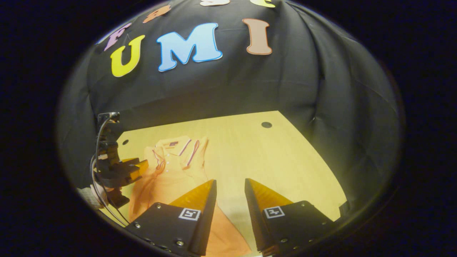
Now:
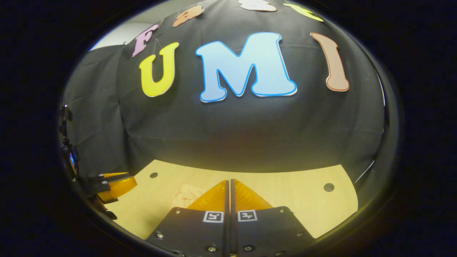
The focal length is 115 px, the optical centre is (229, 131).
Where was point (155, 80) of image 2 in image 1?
[123, 64]
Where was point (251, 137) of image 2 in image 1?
[194, 90]
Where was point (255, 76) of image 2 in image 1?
[195, 50]
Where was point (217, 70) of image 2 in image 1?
[171, 50]
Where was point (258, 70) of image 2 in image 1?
[198, 47]
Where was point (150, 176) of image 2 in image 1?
[123, 143]
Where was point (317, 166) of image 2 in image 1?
[254, 110]
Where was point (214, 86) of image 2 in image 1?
[168, 60]
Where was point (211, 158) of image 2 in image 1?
[168, 113]
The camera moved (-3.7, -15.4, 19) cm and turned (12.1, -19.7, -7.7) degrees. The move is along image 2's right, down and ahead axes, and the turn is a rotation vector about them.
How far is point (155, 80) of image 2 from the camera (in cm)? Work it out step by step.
Match in image 1: (123, 64)
Lens distortion: too large to triangulate
Estimated depth ≈ 45.4 cm
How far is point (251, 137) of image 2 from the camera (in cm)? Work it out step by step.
Match in image 1: (194, 90)
Lens distortion: too large to triangulate
Estimated depth ≈ 42.1 cm
